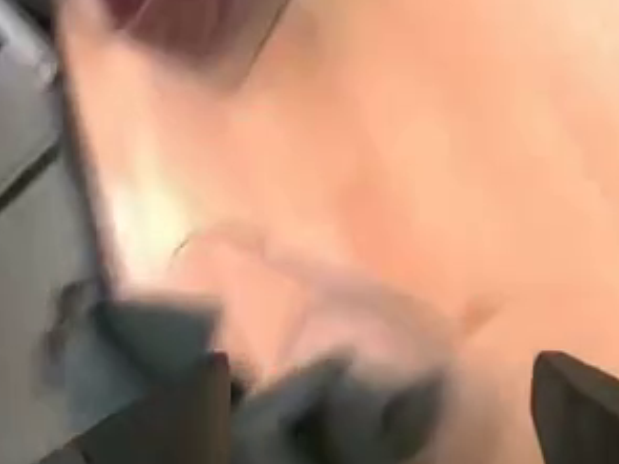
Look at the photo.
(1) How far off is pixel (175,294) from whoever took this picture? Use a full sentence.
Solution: Pixel (175,294) is at a depth of 51.0 centimeters.
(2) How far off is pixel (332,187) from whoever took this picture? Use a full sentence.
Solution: Pixel (332,187) is at a depth of 44.4 centimeters.
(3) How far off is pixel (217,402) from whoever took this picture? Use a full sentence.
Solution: Pixel (217,402) is at a depth of 8.1 centimeters.
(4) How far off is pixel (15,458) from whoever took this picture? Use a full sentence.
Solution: Pixel (15,458) is at a depth of 215.3 centimeters.
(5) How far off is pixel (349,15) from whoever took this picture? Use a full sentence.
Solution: Pixel (349,15) is at a depth of 47.1 centimeters.
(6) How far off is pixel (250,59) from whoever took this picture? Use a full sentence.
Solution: Pixel (250,59) is at a depth of 52.1 centimeters.
